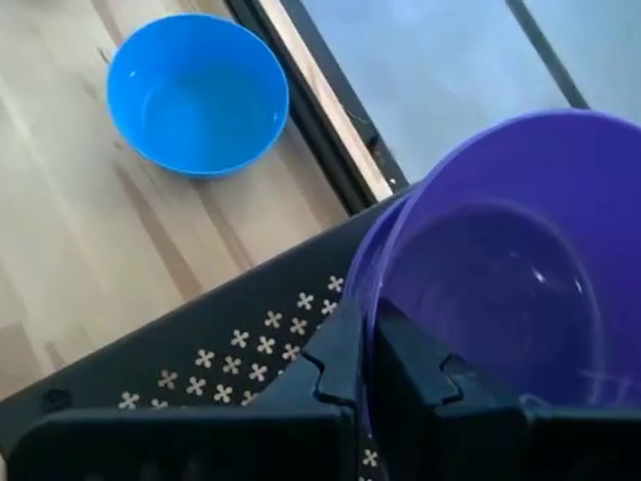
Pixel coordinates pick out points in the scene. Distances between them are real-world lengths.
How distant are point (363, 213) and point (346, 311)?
0.116 metres

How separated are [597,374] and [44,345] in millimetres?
307

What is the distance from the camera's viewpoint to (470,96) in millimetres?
1495

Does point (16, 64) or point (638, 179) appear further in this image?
point (16, 64)

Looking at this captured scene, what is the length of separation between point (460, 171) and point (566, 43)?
1852mm

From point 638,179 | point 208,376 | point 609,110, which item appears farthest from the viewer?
point 609,110

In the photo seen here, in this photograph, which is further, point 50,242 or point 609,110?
point 609,110

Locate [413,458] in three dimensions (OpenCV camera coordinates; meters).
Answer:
(0.015, 0.034, 0.067)

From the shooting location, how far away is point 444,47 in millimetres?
1515

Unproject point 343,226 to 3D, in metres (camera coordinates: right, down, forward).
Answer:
(0.011, -0.007, 0.201)

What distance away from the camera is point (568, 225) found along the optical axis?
0.482 feet

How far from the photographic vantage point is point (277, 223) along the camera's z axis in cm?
33.3

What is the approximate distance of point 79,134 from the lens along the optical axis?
0.313 m

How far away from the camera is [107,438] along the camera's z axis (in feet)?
0.113

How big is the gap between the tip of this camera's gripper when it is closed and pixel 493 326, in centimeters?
6.2

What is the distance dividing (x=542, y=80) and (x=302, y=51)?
5.062 feet

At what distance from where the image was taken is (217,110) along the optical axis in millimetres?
336

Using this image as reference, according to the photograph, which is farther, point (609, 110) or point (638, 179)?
point (609, 110)

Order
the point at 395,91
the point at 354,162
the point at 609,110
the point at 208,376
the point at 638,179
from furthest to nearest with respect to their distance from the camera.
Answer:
the point at 609,110, the point at 395,91, the point at 354,162, the point at 208,376, the point at 638,179

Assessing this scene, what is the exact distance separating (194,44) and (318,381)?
31.2 centimetres

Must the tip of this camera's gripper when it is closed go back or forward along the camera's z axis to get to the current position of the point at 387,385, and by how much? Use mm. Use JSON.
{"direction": "back", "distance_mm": 29}

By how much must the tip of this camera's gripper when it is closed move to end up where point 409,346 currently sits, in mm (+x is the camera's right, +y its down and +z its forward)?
(4, 0, -32)

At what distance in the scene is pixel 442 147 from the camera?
1427 millimetres

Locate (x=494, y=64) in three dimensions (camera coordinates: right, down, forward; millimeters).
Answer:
(633, -637, 1548)

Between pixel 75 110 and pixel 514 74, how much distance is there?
1.614 m

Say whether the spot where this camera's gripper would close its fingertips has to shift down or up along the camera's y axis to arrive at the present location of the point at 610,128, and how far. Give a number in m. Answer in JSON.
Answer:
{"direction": "up", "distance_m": 0.051}

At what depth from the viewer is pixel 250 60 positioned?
31.9cm
